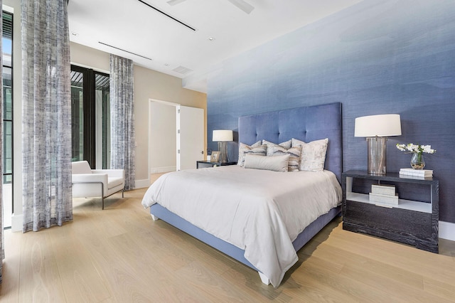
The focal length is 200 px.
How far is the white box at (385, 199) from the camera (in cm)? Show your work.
Edge pixels: (368, 197), (398, 200)
Actual span ≈ 34.7 cm
Span in pixels = sqrt((398 - 368)^2 + (200 - 197)^2) = 30 px
Depth = focal length * actual span / span in pixels = 200 * 34.7 / 30 = 231.3 cm
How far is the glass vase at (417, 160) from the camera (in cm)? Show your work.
Edge pixels: (417, 152), (417, 169)
Actual span ≈ 19.1 cm
Span in pixels = 169 - 152 = 17 px
Depth = focal length * actual span / span in pixels = 200 * 19.1 / 17 = 224.7 cm
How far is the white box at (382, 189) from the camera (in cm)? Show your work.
Edge pixels: (371, 188), (395, 190)
Actual span ≈ 28.7 cm
Span in pixels = sqrt((395 - 371)^2 + (190 - 188)^2) = 24 px
Depth = focal length * actual span / span in pixels = 200 * 28.7 / 24 = 239.2 cm
